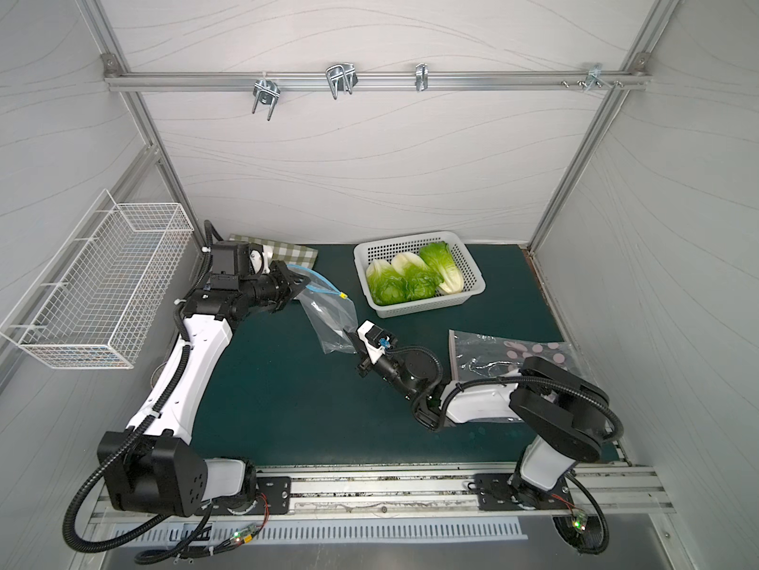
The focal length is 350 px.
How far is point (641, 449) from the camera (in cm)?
82.1
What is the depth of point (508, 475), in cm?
77.3
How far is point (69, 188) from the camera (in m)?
0.697
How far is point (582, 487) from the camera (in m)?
0.729
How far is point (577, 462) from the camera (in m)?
0.477
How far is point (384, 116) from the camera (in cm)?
91.1
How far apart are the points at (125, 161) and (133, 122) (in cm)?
11.6
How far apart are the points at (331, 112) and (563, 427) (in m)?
0.844
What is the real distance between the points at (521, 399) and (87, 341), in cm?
74.4
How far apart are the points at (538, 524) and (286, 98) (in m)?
1.126
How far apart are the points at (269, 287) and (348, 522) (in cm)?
51.9
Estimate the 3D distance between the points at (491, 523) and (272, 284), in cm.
67.0
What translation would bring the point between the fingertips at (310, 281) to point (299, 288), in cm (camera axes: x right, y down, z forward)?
-1.4, 1.4, -6.2
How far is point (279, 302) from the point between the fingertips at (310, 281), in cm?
10.0
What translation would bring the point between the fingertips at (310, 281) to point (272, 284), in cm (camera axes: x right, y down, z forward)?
-6.0, 0.5, -9.9
